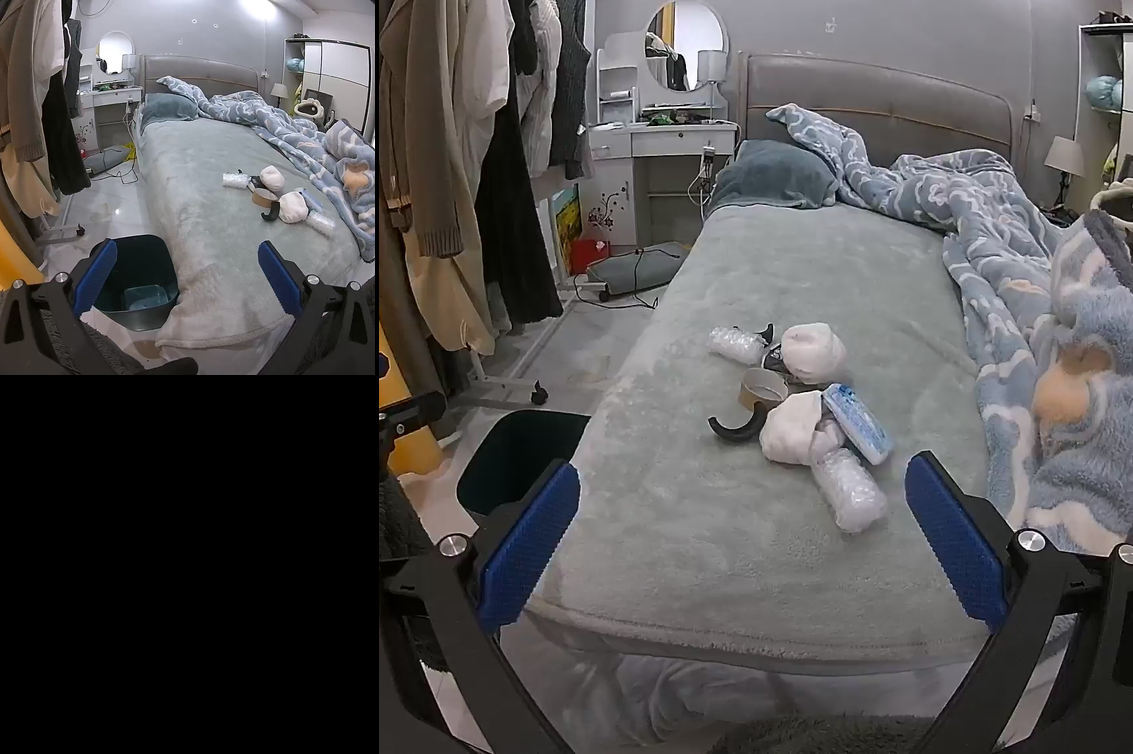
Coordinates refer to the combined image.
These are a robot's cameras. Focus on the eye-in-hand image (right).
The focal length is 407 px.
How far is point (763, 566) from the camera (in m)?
0.237
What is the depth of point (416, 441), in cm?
70.0
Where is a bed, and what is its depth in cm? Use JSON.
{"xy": [742, 556], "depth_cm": 24.3}
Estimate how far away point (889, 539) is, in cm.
25.0
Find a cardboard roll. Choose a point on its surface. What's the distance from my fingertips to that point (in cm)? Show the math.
Where the fingertips would meet: pixel (745, 452), depth: about 12.9 cm
Cardboard roll: pixel (764, 393), depth: about 37.0 cm
Forward = object depth - fingertip depth = 37.0 - 12.9 = 24.1 cm
Right of the fingertips: about 2.0 cm
Down from the fingertips: about 1.1 cm
Straight-line distance = sqrt(forward^2 + right^2 + down^2) = sqrt(24.1^2 + 2.0^2 + 1.1^2) = 24.2 cm
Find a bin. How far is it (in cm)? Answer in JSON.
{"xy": [525, 464], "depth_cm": 61.8}
